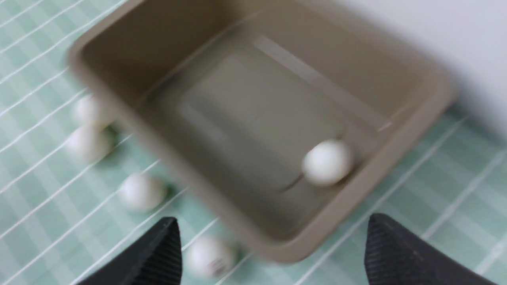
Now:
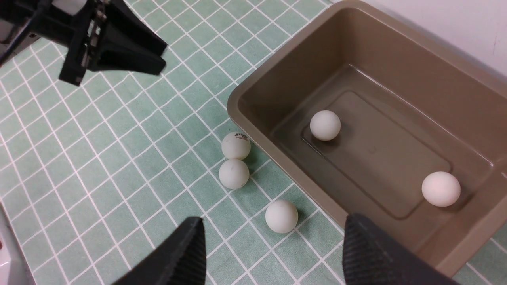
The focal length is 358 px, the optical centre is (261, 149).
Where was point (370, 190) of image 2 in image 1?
[249, 160]
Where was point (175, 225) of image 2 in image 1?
[15, 210]
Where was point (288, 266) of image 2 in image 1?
hidden
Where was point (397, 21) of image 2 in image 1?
out of view
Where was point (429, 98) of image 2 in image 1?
[315, 54]
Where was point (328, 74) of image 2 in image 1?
[212, 32]
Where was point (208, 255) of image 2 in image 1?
[51, 245]
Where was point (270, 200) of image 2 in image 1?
[135, 175]
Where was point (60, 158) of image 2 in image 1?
out of view
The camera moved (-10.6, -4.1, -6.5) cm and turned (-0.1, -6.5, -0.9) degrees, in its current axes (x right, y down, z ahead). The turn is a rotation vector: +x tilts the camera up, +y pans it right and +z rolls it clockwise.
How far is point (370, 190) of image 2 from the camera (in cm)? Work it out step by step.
In image 1: (249, 160)
Lens distortion: small
Without the rotation = (249, 160) rotated by (0.1, 6.5, 0.9) degrees = (290, 160)
Parallax in x = 290 - 370 = -80 px
Pixels from centre = 290 - 261 = 29 px
Depth = (focal length * move right - pixels from centre * move ahead) / parallax = (358 * (-10.6) - 29 * (-6.5)) / (-80) = (-3794.8 - (-188.5)) / (-80) = -3606.3 / (-80) = 45.1 cm
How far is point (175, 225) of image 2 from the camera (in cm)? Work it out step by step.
In image 1: (15, 210)
Lens distortion: small
Without the rotation = (15, 210) rotated by (0.1, 6.5, 0.9) degrees = (70, 202)
Parallax in x = 70 - 175 = -105 px
Pixels from centre = 70 - 261 = -191 px
Depth = (focal length * move right - pixels from centre * move ahead) / parallax = (358 * (-10.6) - (-191) * (-6.5)) / (-105) = (-3794.8 - 1241.5) / (-105) = -5036.3 / (-105) = 48.0 cm
